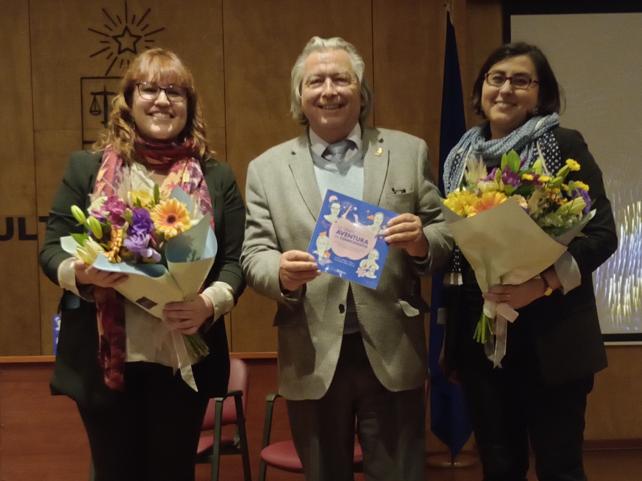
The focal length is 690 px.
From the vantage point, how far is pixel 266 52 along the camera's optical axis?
4113 mm

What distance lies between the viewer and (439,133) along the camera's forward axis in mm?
4110

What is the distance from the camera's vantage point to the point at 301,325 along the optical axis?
1917 mm

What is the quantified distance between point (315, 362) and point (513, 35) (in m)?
2.88

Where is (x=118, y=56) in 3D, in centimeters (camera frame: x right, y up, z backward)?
(-119, 108, -409)

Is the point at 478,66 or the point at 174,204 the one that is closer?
the point at 174,204

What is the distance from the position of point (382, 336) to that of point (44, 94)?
305 cm

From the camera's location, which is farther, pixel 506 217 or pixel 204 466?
pixel 204 466

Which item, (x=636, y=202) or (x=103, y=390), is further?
(x=636, y=202)

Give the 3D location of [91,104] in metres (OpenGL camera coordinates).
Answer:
(-1.35, 0.80, -4.10)

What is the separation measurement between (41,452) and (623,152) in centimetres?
372

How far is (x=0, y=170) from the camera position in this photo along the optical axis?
4.11m

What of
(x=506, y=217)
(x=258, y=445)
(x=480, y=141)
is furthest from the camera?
(x=258, y=445)

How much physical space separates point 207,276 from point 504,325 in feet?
2.68

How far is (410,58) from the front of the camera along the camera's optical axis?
4111 mm

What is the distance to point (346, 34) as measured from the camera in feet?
13.5

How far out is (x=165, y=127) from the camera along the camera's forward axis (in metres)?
1.95

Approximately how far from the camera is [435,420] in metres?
3.73

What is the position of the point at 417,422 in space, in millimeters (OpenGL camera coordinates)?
(271, -513, -1934)

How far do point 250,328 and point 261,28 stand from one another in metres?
1.78

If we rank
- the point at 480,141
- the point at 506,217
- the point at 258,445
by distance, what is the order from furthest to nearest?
the point at 258,445 > the point at 480,141 > the point at 506,217

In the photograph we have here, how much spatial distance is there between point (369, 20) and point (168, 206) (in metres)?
2.77

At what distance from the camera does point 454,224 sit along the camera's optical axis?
1.78m
